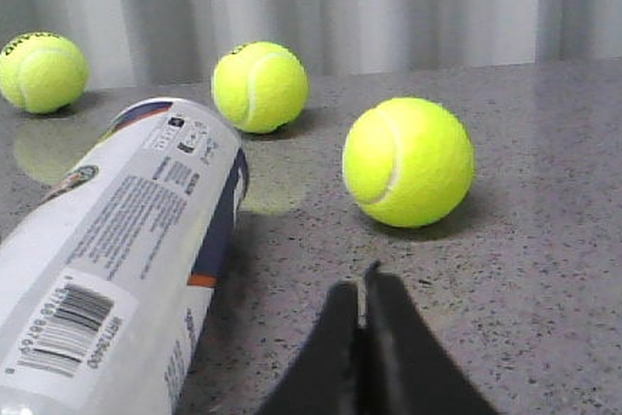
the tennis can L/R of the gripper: left
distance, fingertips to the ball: 219 millimeters
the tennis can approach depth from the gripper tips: 74 millimeters
